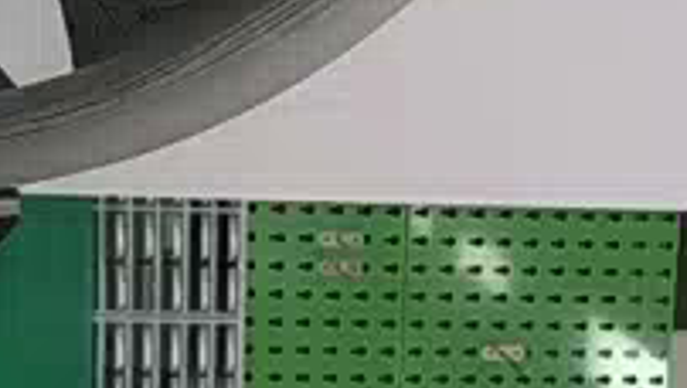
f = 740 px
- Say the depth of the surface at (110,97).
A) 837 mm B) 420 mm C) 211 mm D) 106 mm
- D
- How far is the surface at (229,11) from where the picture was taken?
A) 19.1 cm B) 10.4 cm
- B
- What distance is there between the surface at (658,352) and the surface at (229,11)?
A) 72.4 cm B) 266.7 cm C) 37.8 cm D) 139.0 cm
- D
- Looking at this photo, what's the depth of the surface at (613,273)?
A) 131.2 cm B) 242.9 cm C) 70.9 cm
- A
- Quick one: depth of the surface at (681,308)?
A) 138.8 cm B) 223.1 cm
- A
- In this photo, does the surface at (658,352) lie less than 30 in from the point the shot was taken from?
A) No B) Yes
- A
